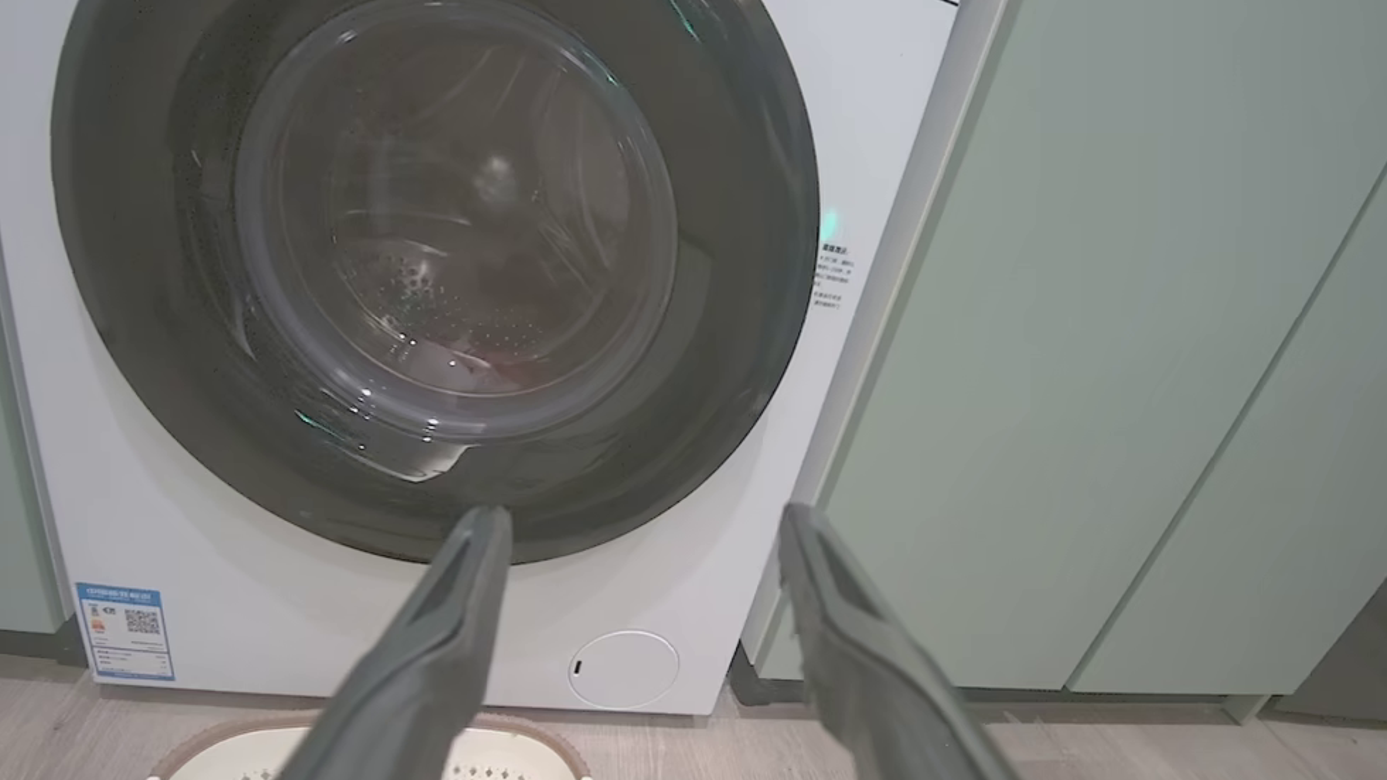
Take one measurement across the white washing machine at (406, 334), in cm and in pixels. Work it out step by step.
Real span ≈ 60.2 cm
Endpoints: (16, 334), (845, 334)
Span in pixels = 845 - 16 = 829 px
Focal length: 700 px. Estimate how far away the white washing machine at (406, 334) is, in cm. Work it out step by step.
Distance = focal length * real span / span in pixels = 700 * 60.2 / 829 = 50.8 cm
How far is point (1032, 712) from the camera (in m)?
0.920
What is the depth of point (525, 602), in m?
0.638
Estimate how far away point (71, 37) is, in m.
0.373
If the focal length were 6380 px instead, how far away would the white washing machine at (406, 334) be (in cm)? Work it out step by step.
Distance = focal length * real span / span in pixels = 6380 * 60.2 / 829 = 463.3 cm
